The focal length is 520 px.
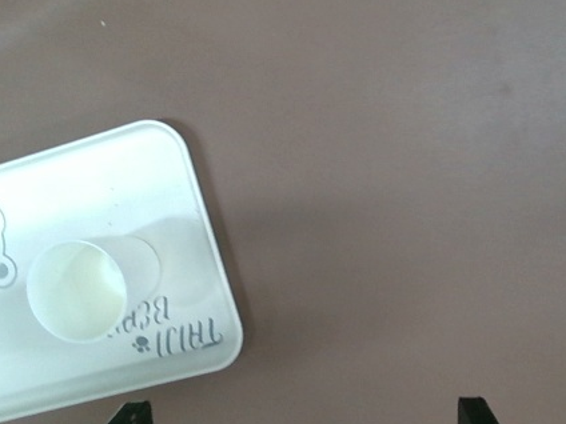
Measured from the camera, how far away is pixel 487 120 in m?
0.395

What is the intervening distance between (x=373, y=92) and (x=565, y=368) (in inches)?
10.91

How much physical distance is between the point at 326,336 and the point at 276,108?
19.6 centimetres

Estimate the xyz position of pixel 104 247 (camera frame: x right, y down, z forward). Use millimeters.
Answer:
(-132, 27, 403)

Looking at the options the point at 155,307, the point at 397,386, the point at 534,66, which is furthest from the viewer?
the point at 155,307

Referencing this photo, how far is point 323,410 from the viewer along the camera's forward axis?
0.446 m

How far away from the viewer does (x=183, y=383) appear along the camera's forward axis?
18.51 inches

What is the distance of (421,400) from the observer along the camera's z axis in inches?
16.83

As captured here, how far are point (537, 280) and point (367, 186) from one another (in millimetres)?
158

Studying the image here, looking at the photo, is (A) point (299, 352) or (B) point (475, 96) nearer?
(B) point (475, 96)

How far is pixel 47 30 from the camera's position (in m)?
0.460

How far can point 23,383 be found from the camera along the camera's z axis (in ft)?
1.645

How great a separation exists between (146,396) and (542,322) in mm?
353

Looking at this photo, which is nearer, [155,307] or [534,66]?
[534,66]

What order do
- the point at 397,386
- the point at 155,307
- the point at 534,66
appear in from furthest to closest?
the point at 155,307 → the point at 397,386 → the point at 534,66

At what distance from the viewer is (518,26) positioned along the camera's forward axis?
383mm

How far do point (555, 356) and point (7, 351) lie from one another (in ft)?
1.601

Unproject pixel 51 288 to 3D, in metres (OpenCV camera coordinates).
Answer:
(-0.175, 0.059, 0.413)

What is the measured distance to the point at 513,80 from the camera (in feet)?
1.273

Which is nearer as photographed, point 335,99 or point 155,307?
point 335,99

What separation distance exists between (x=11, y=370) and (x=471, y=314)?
421 millimetres

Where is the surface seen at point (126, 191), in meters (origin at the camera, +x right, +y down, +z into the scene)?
(-0.133, -0.017, 0.459)

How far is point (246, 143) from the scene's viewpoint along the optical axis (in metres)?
0.436
